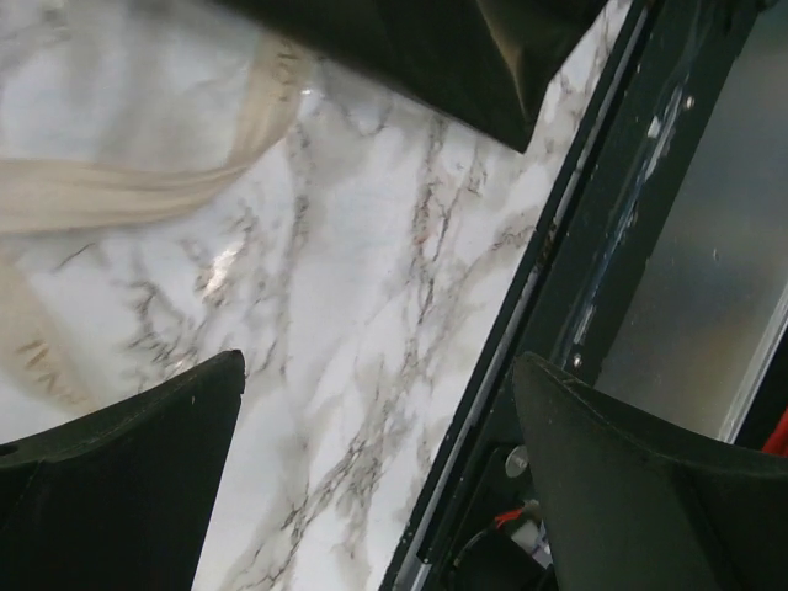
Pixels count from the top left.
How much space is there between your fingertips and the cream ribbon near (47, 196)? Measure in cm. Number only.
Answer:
15
